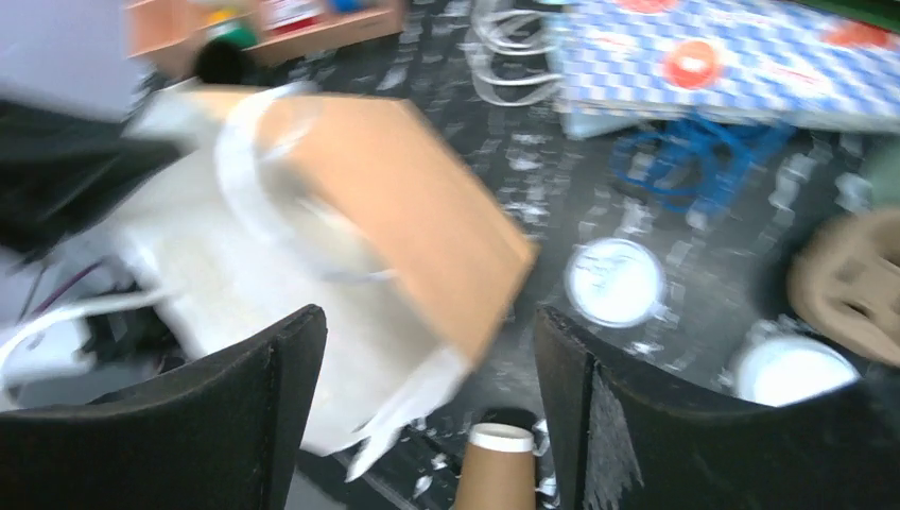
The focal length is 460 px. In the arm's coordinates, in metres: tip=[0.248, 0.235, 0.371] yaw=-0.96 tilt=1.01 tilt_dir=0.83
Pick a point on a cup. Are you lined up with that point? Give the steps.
Cup: pixel (495, 488)
Going straight down, the gripper lands at: (549, 307)
Offset right in the picture ≈ -0.049 m
Offset up in the picture ≈ -0.169 m
Picture right, in the arm's axes = (cos(yaw), sin(yaw)) = (cos(-0.96), sin(-0.96)) = (0.574, -0.819)
Picture up, in the arm's axes = (-sin(yaw), cos(yaw)) = (0.819, 0.574)
Move = offset right * picture right + offset up * picture up = -0.049 * (0.574, -0.819) + (-0.169) * (0.819, 0.574) = (-0.167, -0.057) m
Goal = tip + move = (0.248, 0.235) + (-0.167, -0.057) = (0.081, 0.178) m
Distance to move = sqrt((-0.167)^2 + (-0.057)^2) = 0.176 m
Lined up (within 0.02 m)? 0.176 >= 0.02, so no
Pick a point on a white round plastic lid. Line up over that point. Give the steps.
White round plastic lid: pixel (613, 275)
Going straight down, the gripper lands at: (549, 307)
Offset right in the picture ≈ 0.066 m
Offset up in the picture ≈ 0.031 m
Picture right, in the arm's axes = (cos(yaw), sin(yaw)) = (cos(-0.96), sin(-0.96)) = (0.574, -0.819)
Picture up, in the arm's axes = (-sin(yaw), cos(yaw)) = (0.819, 0.574)
Move = offset right * picture right + offset up * picture up = 0.066 * (0.574, -0.819) + 0.031 * (0.819, 0.574) = (0.063, -0.036) m
Goal = tip + move = (0.248, 0.235) + (0.063, -0.036) = (0.311, 0.199) m
Distance to move = sqrt(0.063^2 + (-0.036)^2) = 0.073 m
Lined up before the move (within 0.02 m)? 0.073 >= 0.02, so no
